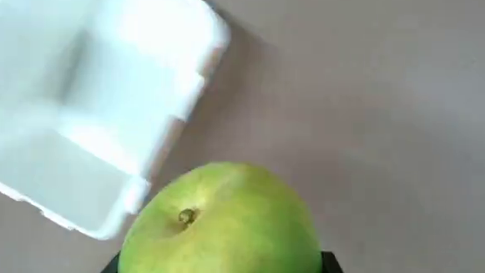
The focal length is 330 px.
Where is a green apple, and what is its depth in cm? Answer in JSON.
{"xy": [219, 264], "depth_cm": 10.4}
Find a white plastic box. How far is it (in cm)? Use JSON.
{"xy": [98, 52], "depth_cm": 32.2}
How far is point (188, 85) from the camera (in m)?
0.33
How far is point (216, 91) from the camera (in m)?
0.33
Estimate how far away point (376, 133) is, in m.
0.32
